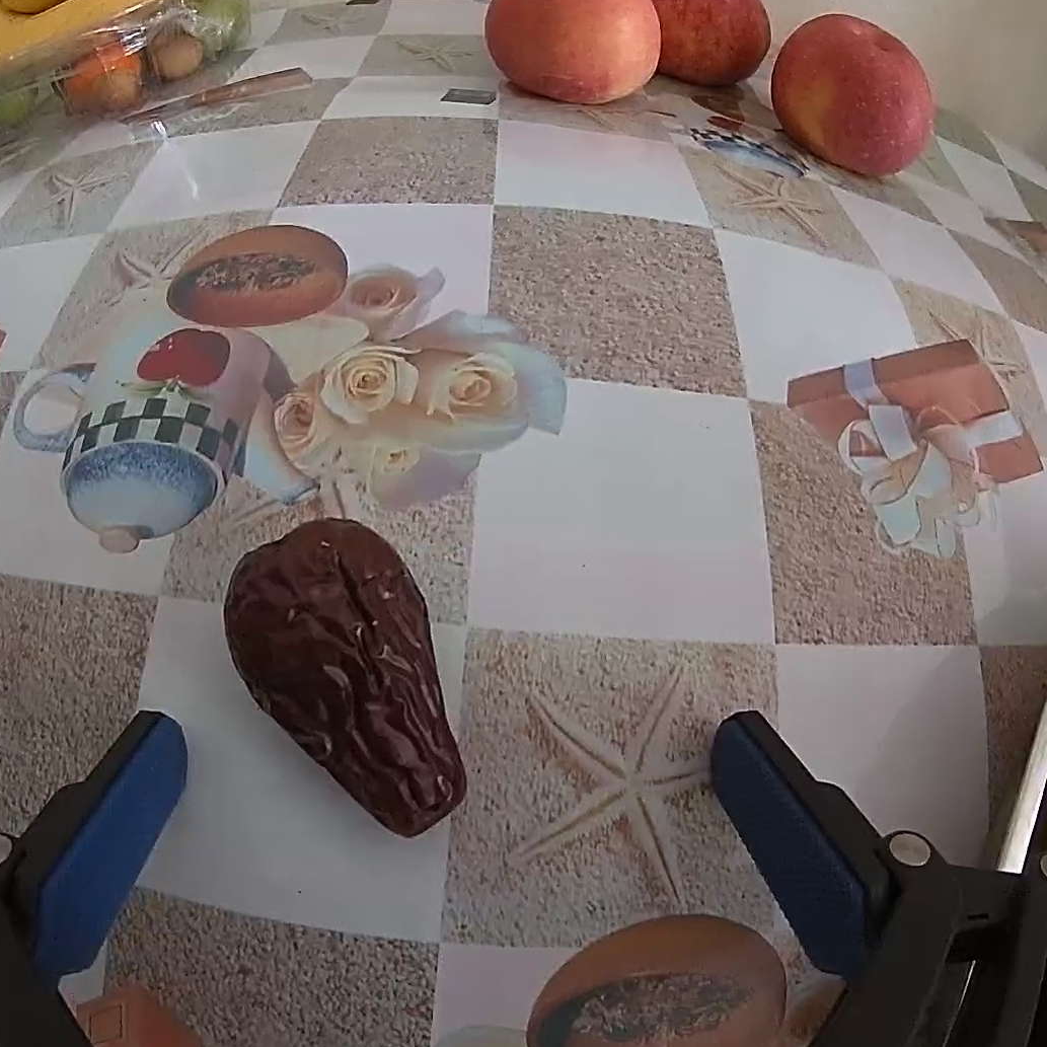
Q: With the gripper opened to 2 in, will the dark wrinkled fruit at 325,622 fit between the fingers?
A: Yes
